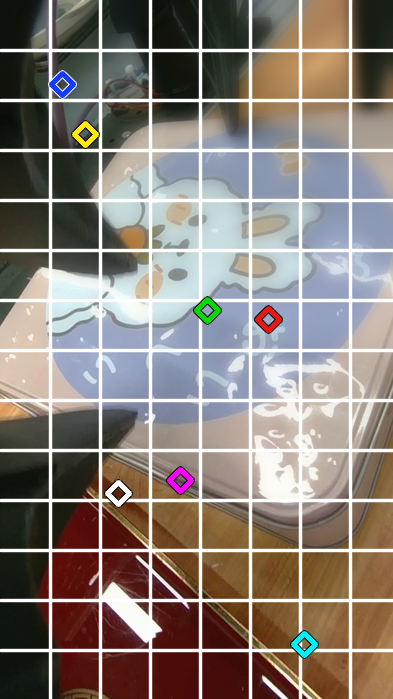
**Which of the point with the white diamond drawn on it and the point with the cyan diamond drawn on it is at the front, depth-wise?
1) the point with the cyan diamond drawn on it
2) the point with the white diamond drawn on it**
1

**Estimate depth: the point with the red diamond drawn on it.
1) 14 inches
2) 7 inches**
2

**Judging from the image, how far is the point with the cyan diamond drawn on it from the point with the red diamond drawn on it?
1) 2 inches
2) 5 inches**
2

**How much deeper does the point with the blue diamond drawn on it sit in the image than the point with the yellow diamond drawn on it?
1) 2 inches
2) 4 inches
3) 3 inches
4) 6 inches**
2

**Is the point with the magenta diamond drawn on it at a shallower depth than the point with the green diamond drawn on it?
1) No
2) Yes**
2

